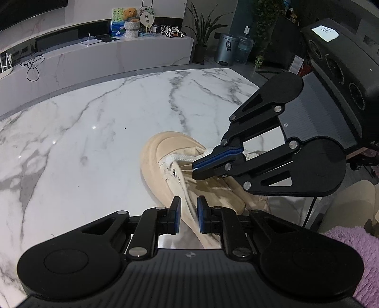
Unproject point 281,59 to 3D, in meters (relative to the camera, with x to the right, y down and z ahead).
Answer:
(1.691, -1.809, 2.575)

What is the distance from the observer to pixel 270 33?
74.66 inches

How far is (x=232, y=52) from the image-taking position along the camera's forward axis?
1880 millimetres

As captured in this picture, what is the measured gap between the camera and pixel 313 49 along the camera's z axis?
3.50 inches

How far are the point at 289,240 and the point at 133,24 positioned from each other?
1.706m

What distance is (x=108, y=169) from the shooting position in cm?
26.8

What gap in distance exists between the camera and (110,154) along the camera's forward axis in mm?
288

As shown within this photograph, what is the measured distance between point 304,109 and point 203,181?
0.455 ft

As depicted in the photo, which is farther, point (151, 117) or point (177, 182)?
point (151, 117)

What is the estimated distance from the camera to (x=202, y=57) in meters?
1.782

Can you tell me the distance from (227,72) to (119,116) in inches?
20.03

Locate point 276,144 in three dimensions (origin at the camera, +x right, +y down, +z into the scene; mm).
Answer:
(215, -35, 401)

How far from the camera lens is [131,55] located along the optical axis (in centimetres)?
129.7

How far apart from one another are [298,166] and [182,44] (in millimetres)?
1807

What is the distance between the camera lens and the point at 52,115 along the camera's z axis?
32.6 centimetres

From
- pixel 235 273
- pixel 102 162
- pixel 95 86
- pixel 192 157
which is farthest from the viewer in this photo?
pixel 95 86

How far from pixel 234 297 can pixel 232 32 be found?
2.667m

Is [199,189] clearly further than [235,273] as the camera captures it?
Yes

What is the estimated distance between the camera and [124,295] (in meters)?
0.035

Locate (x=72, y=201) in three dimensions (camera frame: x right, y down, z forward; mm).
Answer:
(-177, 66, 218)

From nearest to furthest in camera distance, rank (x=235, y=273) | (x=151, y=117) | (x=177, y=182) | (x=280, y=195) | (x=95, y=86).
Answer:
(x=235, y=273)
(x=280, y=195)
(x=177, y=182)
(x=151, y=117)
(x=95, y=86)

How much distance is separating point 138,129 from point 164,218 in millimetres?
268
